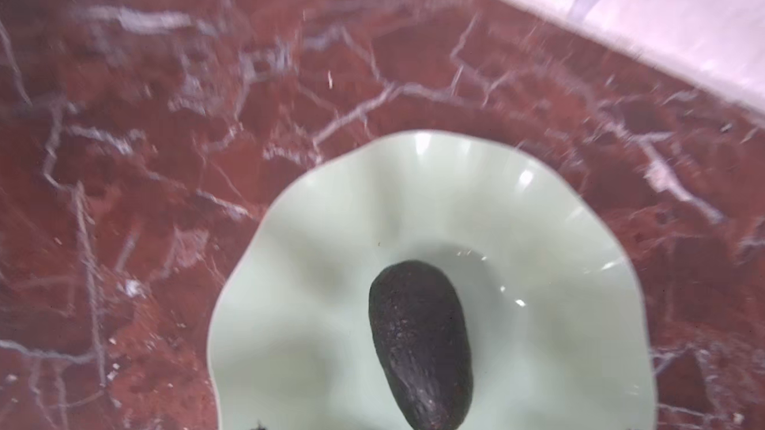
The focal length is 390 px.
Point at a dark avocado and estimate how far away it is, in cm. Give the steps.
Location: (417, 324)
Endpoints: (379, 358), (467, 340)
Span in the image = √((467 − 379)² + (358 − 340)²) = 90 px
Actual span ≈ 4.9 cm
Depth = focal length × actual span ÷ span in the image = 390 × 4.9 ÷ 90 = 21.2 cm
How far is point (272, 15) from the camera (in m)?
0.351
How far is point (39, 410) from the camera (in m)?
0.237
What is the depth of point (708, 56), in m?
0.365
